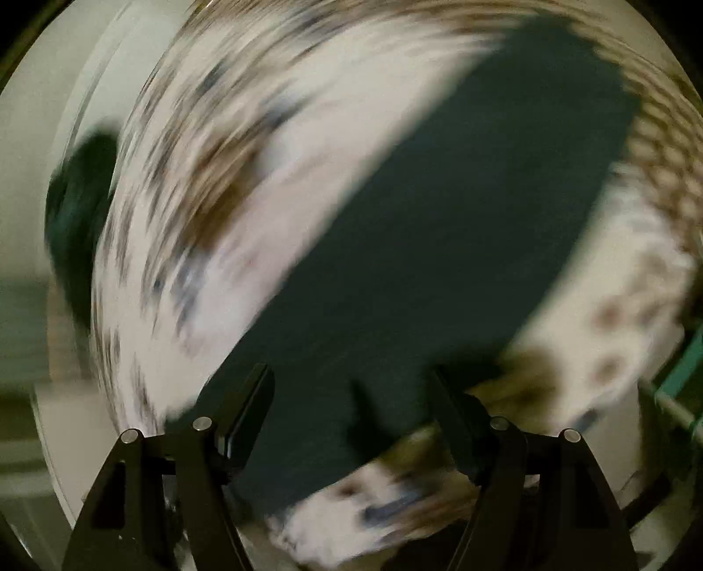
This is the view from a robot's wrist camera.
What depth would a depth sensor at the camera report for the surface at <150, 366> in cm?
around 33.4 cm
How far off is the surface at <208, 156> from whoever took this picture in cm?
around 24.4 cm
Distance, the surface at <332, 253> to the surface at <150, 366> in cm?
around 37.4 cm
